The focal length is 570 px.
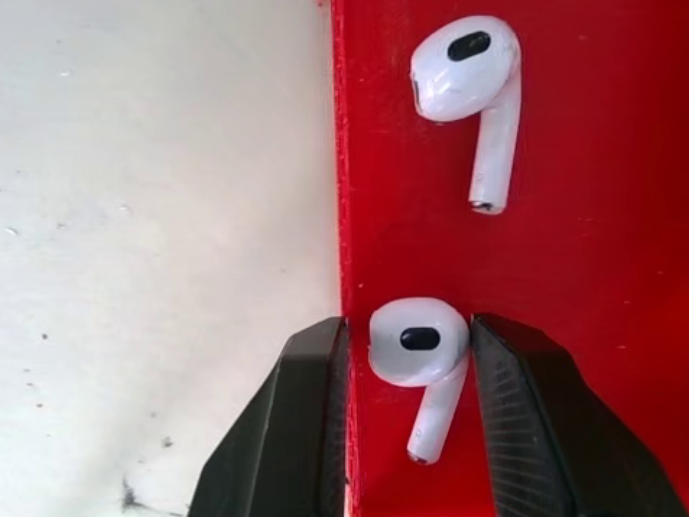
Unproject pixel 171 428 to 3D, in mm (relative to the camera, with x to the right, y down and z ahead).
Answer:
(-38, 38, 127)

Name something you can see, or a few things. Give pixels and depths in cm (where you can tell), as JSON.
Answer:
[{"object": "earbuds", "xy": [416, 342], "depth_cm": 9.6}, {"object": "red tray", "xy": [649, 231]}]

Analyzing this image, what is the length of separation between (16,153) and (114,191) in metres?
0.020

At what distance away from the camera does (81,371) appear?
0.411 feet

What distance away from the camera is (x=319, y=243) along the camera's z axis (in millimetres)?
118

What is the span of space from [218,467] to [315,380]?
0.63 inches

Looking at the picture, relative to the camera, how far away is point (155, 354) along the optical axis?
0.124 metres

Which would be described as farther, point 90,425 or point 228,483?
point 90,425

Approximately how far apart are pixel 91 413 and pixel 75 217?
4.3 centimetres

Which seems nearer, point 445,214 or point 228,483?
point 228,483

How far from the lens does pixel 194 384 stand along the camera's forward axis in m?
0.125

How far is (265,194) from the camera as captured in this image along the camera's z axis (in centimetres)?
11.7

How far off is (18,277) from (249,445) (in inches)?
3.18

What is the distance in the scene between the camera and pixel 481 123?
4.03 inches

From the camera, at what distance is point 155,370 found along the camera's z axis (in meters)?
0.125

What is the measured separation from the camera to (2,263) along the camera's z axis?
12.2 cm

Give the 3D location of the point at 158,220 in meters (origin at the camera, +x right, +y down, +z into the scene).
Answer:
(-0.038, -0.008, 0.119)
